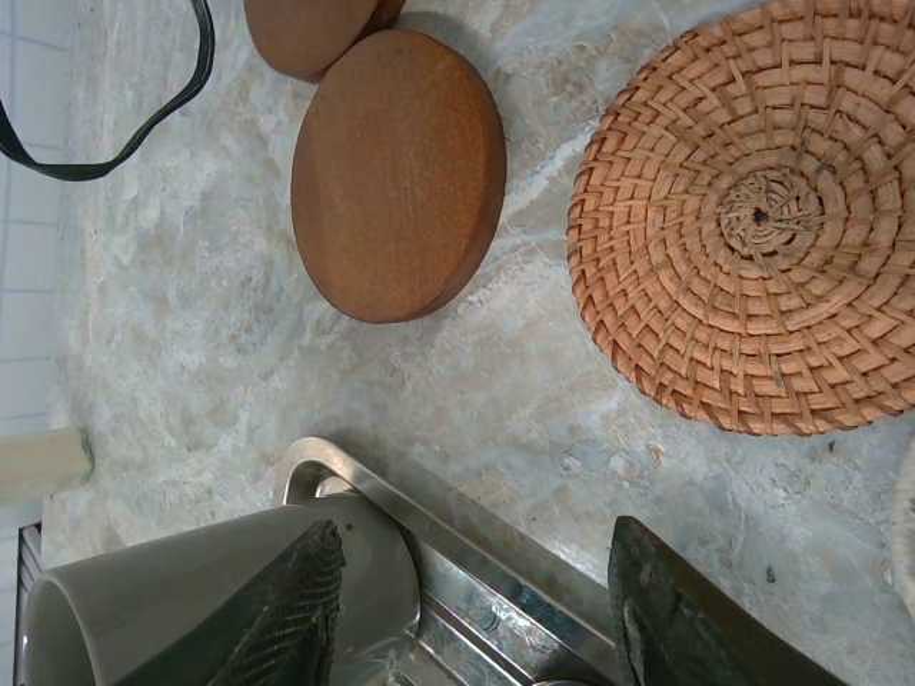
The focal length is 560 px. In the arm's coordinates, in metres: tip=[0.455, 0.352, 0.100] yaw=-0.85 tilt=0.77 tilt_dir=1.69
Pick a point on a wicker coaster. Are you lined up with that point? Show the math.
Wicker coaster: at (741, 227)
Where the gripper would land if lowered straight down: (662, 450)
Gap right in the picture ≈ 0.022 m
Gap up in the picture ≈ 0.062 m
Picture right, in the arm's axes = (cos(yaw), sin(yaw)) = (cos(-0.85), sin(-0.85)) = (0.660, -0.751)
Picture up, in the arm's axes = (-sin(yaw), cos(yaw)) = (0.751, 0.660)
Move = gap right × picture right + gap up × picture up = 0.022 × (0.660, -0.751) + 0.062 × (0.751, 0.660) = (0.061, 0.024) m
Target = tip + move = (0.455, 0.352) + (0.061, 0.024) = (0.516, 0.376) m
Distance to move = √(0.061² + 0.024²) = 0.066 m
Lined up (within 0.02 m)? 0.066 ≥ 0.02, so no
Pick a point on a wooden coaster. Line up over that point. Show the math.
Wooden coaster: at (398, 165)
Where the gripper would land if lowered straight down: (662, 450)
Gap right in the picture ≈ -0.094 m
Gap up in the picture ≈ 0.096 m
Picture right, in the arm's axes = (cos(yaw), sin(yaw)) = (cos(-0.85), sin(-0.85)) = (0.660, -0.751)
Picture up, in the arm's axes = (-sin(yaw), cos(yaw)) = (0.751, 0.660)
Move = gap right × picture right + gap up × picture up = -0.094 × (0.660, -0.751) + 0.096 × (0.751, 0.660) = (0.010, 0.134) m
Target = tip + move = (0.455, 0.352) + (0.010, 0.134) = (0.465, 0.486) m
Distance to move = √(0.010² + 0.134²) = 0.134 m
Lined up already (within 0.02 m)? 0.134 ≥ 0.02, so no
